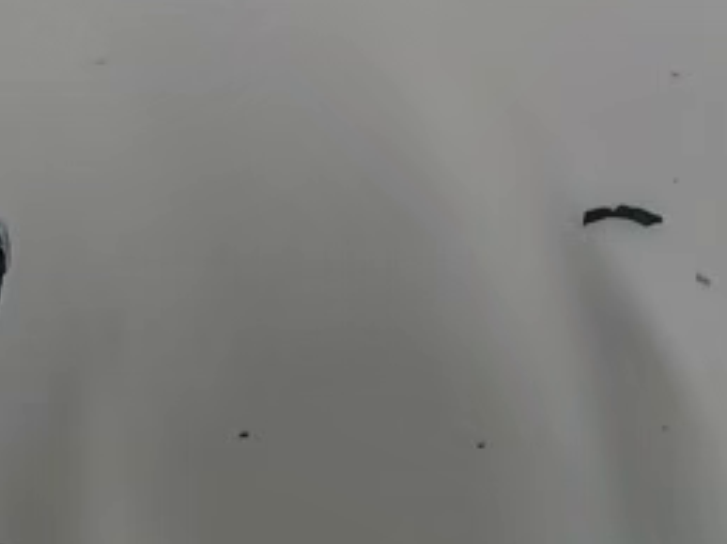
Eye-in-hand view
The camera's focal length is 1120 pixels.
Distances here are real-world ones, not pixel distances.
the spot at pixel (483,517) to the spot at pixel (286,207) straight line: 5.6cm.
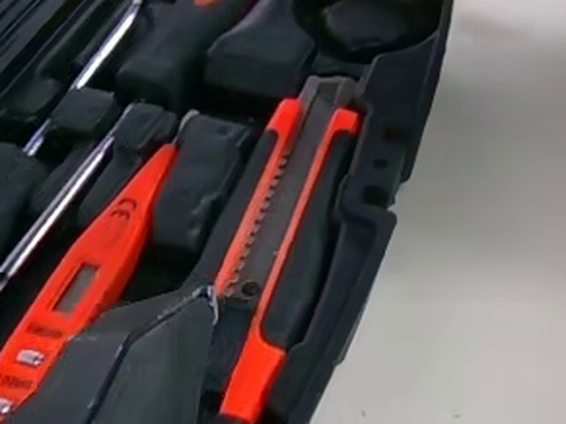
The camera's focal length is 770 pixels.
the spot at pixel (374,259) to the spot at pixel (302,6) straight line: 13.1cm.
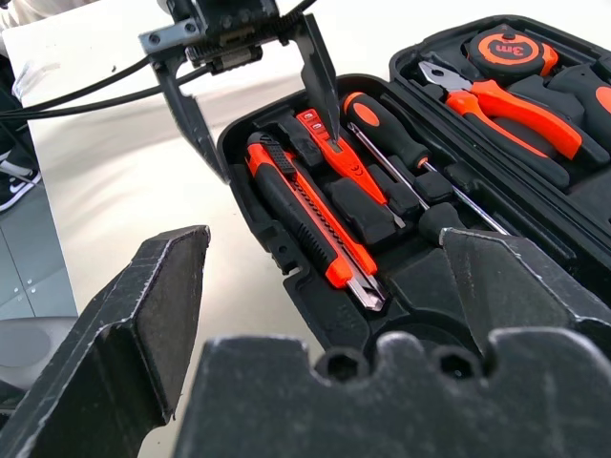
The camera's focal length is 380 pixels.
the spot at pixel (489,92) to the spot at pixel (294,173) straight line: 14.9cm.
